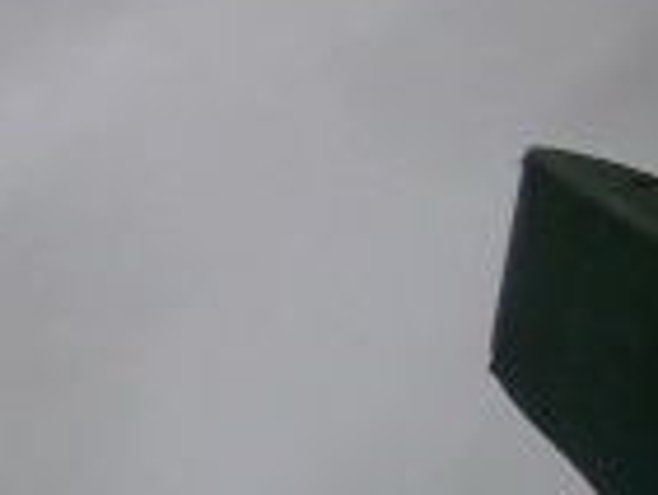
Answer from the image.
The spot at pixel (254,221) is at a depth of 22.8 centimeters.
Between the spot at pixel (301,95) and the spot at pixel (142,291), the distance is 7.1 centimeters.
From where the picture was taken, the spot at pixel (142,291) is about 20.8 centimeters away.
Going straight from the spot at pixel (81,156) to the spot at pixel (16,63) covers 2.8 centimeters.
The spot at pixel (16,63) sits 22.1 centimeters from the camera.
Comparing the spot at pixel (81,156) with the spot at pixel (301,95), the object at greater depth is the spot at pixel (301,95).
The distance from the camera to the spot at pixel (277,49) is 25.6 centimeters.
